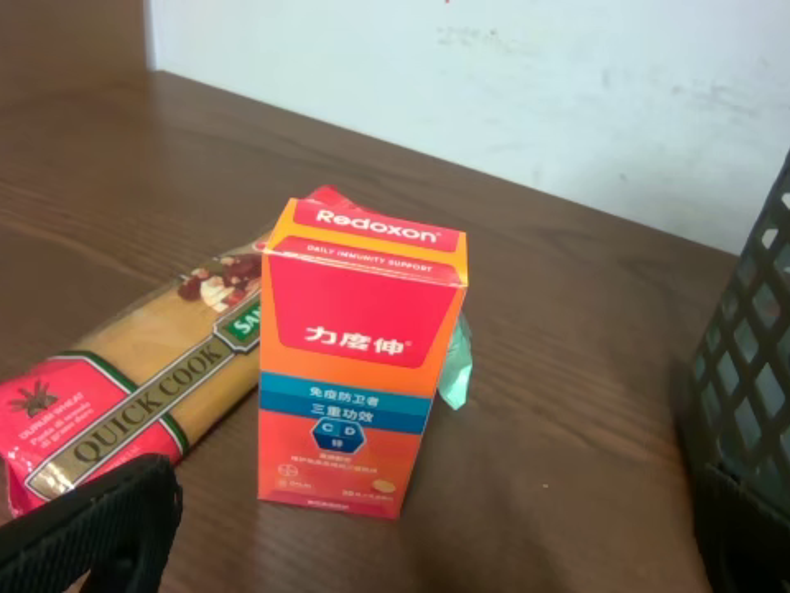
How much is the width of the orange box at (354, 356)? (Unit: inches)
Just about 2.6in.

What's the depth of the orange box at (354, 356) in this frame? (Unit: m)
Approximately 0.197m.

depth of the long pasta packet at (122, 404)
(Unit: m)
Approximately 0.244m.

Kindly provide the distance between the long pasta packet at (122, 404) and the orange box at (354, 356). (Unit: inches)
Around 5.0in, point to point.

